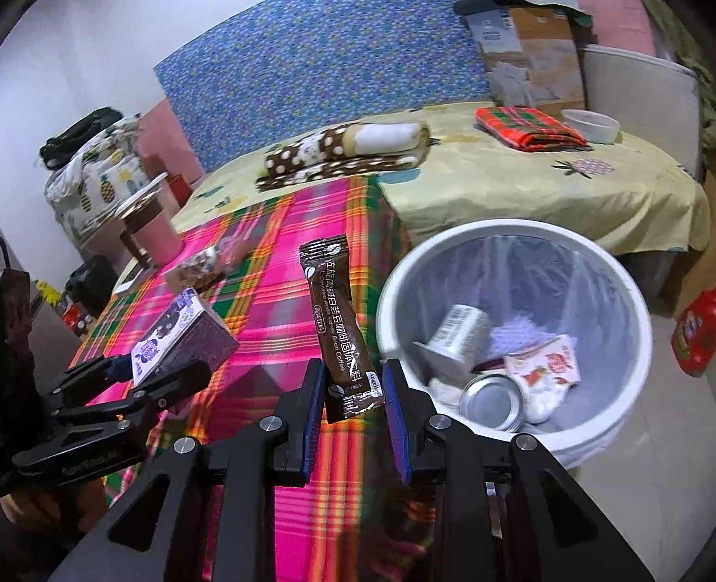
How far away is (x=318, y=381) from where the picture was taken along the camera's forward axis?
0.10m

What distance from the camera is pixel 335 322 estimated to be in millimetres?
135

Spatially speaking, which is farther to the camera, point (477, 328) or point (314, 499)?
point (477, 328)

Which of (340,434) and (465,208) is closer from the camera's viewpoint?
(340,434)

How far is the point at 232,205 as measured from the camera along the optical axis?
0.81m

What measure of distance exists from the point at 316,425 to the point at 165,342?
0.12 meters

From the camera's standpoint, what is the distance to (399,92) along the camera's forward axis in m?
1.13

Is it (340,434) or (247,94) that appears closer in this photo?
(340,434)

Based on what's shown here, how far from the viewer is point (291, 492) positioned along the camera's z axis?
0.476 feet

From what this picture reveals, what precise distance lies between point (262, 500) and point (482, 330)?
0.829 ft

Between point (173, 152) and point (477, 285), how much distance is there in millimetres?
1769

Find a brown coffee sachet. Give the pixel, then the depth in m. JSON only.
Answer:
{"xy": [336, 324], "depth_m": 0.135}

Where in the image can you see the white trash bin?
[633, 305]

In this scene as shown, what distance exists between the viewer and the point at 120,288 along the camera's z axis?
0.45 m

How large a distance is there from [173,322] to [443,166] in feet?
2.11

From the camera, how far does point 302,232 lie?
38.4cm

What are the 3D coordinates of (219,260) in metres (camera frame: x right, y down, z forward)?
(-0.182, -0.041, 0.348)

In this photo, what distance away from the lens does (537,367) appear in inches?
8.95

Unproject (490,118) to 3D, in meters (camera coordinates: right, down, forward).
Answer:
(0.421, -0.546, 0.721)
